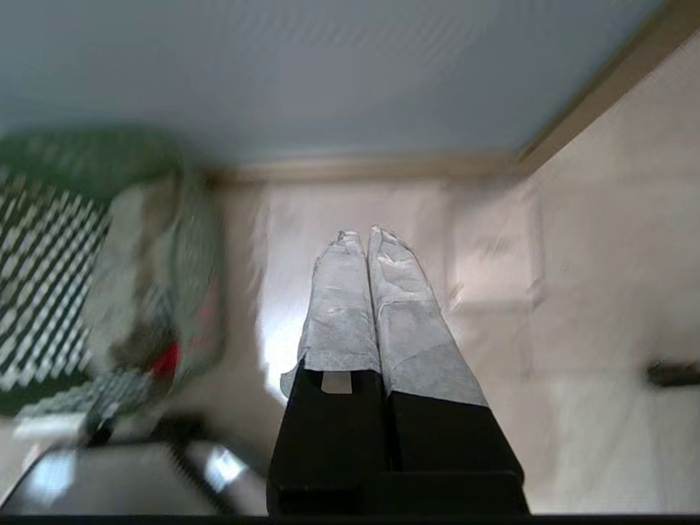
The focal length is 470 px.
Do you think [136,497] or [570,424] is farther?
[570,424]

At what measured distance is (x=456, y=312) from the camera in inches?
34.22

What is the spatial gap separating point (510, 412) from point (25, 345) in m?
0.80

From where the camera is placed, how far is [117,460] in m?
0.60

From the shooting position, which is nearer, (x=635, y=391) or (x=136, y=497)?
(x=136, y=497)

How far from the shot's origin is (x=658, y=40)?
0.49m

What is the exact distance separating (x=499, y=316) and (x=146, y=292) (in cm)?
61.2

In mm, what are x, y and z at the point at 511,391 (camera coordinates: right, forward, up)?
(286, 847, -229)

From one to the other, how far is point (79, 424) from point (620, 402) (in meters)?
0.88

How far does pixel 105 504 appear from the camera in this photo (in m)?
0.59

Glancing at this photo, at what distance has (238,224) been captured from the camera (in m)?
0.90

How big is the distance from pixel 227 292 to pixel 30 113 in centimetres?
45.1

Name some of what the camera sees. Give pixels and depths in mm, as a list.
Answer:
- basket (39,291): 697 mm

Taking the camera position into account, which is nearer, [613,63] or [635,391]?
[613,63]

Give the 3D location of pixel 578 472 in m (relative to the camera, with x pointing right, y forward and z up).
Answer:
(0.392, 0.819, -0.361)

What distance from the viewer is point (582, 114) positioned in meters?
0.65

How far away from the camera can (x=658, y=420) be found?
0.83 metres

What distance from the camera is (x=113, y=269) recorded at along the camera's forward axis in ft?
2.40
